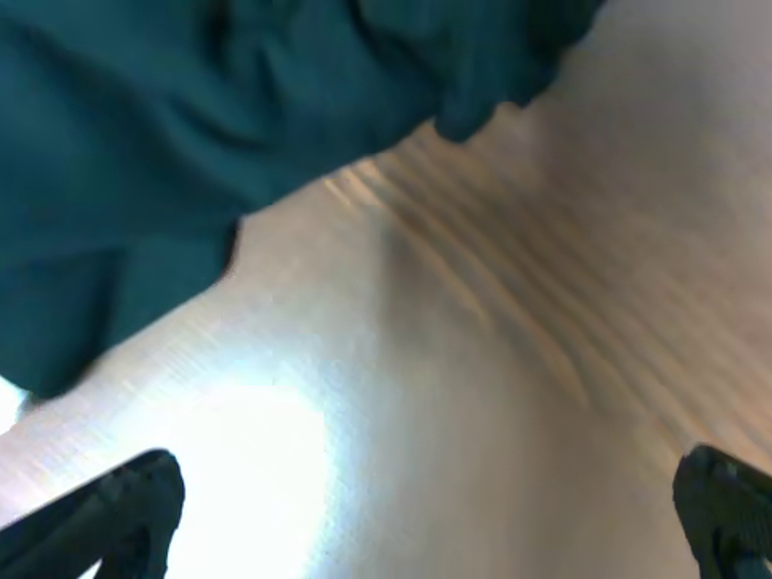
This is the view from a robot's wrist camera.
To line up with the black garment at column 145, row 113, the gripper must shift left.
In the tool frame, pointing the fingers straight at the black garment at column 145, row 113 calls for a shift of 11 centimetres left and 4 centimetres up.
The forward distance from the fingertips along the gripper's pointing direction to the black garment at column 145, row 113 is 14 centimetres.
